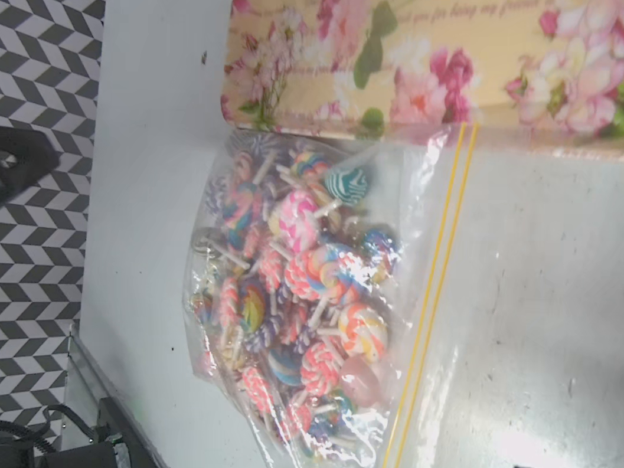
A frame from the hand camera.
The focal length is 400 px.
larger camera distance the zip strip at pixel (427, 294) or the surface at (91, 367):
the surface at (91, 367)
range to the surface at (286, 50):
25.3 cm
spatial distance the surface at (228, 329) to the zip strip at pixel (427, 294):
11.8 cm
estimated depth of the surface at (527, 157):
13.2 cm
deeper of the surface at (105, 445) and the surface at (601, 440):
the surface at (105, 445)
